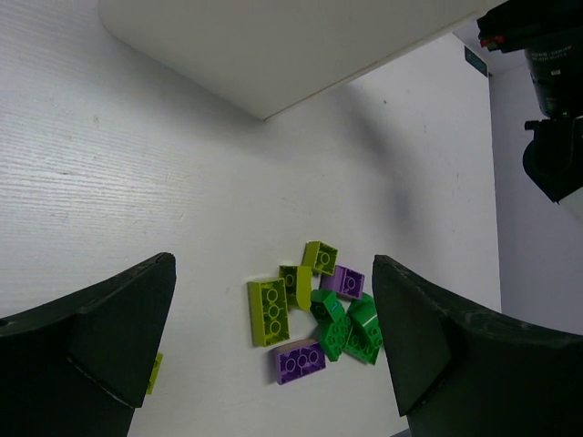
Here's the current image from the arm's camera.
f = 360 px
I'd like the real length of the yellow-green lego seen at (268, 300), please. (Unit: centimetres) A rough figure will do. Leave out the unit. 6
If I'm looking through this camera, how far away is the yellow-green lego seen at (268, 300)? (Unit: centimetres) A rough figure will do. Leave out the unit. 36
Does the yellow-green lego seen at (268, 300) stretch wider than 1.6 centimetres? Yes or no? yes
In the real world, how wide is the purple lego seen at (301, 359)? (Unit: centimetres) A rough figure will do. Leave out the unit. 4
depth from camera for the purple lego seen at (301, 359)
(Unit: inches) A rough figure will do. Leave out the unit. 15
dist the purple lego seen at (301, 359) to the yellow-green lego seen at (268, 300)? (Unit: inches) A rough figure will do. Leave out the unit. 3
